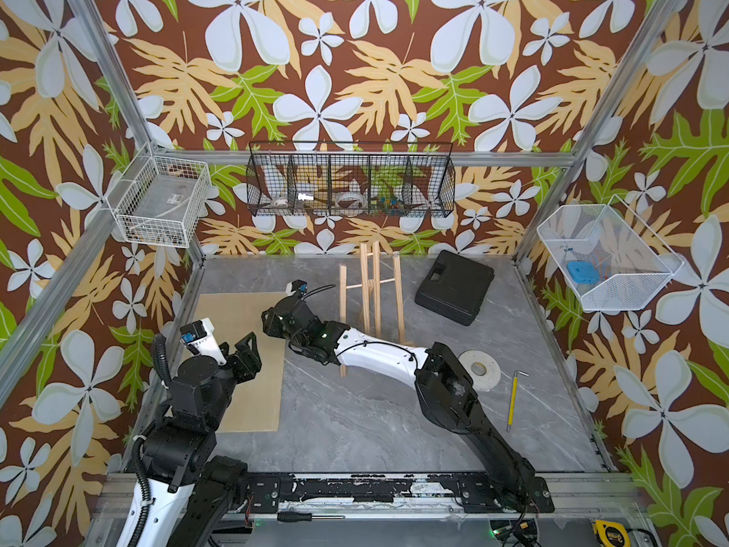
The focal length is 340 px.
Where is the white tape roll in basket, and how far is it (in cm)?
(350, 199), 100.0 cm
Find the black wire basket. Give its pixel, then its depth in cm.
(331, 177), 98.5 cm
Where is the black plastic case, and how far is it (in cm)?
(461, 282), 110.3 cm
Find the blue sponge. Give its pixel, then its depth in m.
(585, 272), 0.832 m
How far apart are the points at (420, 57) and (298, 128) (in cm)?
34.0
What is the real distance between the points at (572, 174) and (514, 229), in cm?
24.4
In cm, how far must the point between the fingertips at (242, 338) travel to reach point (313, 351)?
15.4
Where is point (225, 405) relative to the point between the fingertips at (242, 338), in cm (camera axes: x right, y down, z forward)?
1.5, 9.0, -14.6
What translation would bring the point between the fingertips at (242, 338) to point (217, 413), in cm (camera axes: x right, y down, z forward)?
1.1, 9.5, -16.8
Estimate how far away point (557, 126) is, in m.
0.898
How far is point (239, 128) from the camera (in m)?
0.892
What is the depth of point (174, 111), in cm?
86.6
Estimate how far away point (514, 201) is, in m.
1.091
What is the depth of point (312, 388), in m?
0.922
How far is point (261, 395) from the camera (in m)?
0.905
